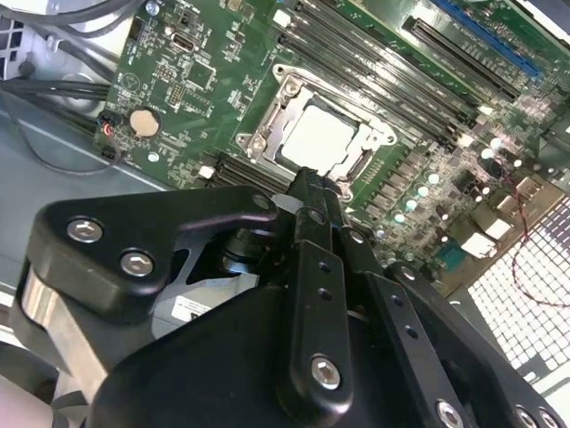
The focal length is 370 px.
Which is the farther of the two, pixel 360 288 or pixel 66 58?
pixel 66 58

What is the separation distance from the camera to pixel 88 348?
0.207ft

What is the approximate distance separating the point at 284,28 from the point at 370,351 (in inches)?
8.06

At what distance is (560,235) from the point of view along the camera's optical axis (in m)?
0.242

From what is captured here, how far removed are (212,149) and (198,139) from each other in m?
0.012

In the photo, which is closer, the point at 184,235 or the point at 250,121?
the point at 184,235

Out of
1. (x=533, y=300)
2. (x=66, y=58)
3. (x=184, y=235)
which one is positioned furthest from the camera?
(x=66, y=58)

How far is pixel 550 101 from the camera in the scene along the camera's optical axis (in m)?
0.254

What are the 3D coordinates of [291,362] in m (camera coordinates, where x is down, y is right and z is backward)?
(0.025, 0.001, -0.062)

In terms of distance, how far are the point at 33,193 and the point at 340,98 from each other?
0.661ft

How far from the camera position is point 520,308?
0.246 metres

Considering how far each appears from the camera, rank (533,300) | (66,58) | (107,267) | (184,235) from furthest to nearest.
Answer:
(66,58) > (533,300) > (184,235) > (107,267)

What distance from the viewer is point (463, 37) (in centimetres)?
23.4

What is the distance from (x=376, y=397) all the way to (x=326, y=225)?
58 millimetres

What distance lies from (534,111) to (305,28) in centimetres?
17.2

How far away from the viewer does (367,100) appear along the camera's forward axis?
0.834 ft

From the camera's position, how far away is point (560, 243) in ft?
0.788

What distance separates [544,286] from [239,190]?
22.9 cm

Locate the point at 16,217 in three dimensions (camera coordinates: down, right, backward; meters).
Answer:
(0.002, -0.145, -0.198)

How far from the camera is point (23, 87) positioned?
0.256 m

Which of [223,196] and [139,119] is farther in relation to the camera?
[139,119]

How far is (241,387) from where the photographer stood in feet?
0.200

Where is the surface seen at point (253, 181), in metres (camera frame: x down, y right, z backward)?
(-0.025, -0.024, -0.288)
